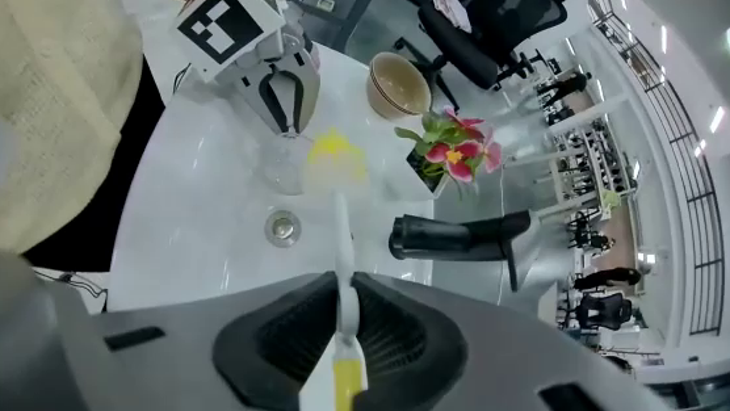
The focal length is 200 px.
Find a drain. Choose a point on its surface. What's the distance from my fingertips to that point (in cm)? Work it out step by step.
Where the fingertips would meet: pixel (336, 271), depth ≈ 10.7 cm
Drain: pixel (284, 227), depth ≈ 22.6 cm
Forward = object depth − fingertip depth = 22.6 − 10.7 = 11.9 cm
Right of the fingertips ≈ -7.0 cm
Down from the fingertips ≈ 0.6 cm
Distance = √(forward² + right² + down²) = √(11.9² + (-7.0)² + 0.6²) = 13.8 cm
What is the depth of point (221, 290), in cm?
17.6
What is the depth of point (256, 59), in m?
0.160
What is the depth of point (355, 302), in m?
0.094
